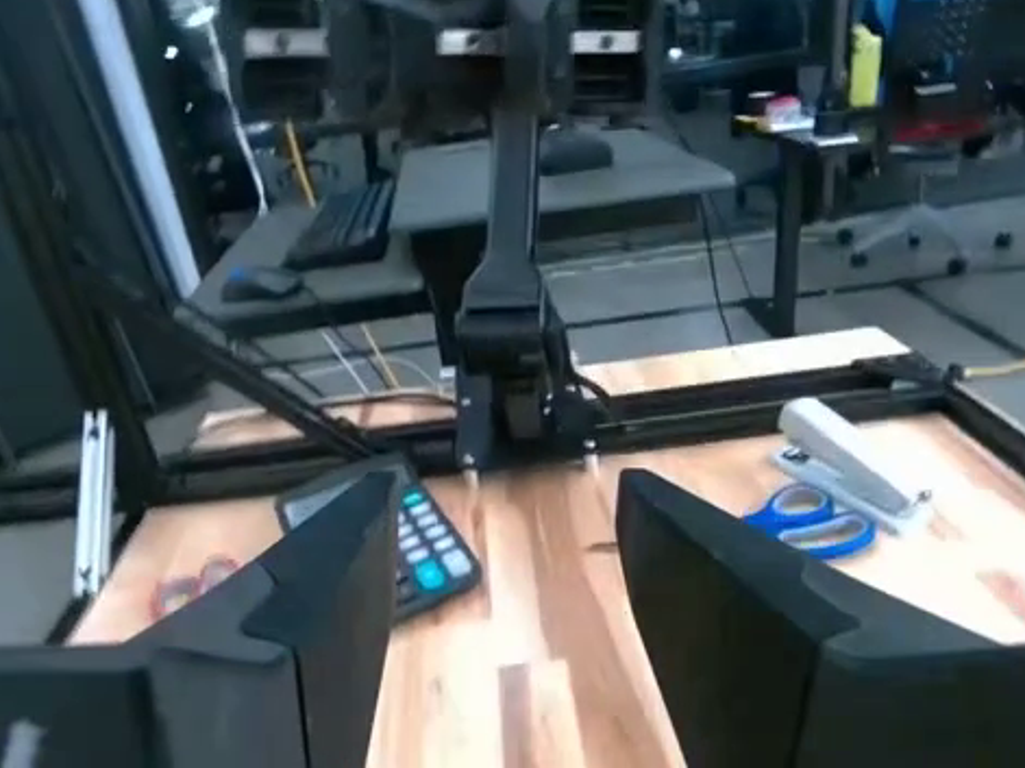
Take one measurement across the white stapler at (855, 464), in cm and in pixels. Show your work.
Real size ≈ 4.8 cm
Edges: (834, 497), (869, 444)
Size in the image = √((869 − 834)² + (497 − 444)²) = 64 px
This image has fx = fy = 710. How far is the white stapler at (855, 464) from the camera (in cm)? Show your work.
Depth = focal length × real size ÷ size in the image = 710 × 4.8 ÷ 64 = 53.2 cm
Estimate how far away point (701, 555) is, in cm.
7.6
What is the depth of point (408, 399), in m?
0.782
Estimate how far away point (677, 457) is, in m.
0.620
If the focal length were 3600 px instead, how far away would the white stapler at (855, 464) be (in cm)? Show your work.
Depth = focal length × real size ÷ size in the image = 3600 × 4.8 ÷ 64 = 270.0 cm
